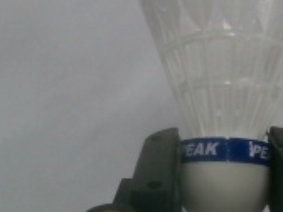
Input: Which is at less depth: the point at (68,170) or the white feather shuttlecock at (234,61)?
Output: the white feather shuttlecock at (234,61)
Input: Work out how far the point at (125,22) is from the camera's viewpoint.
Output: 8 inches
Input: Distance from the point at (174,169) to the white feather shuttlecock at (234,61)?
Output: 1 inch
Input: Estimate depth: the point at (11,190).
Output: 6 inches
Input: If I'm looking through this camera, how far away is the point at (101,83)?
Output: 7 inches
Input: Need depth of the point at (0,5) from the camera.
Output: 7 inches
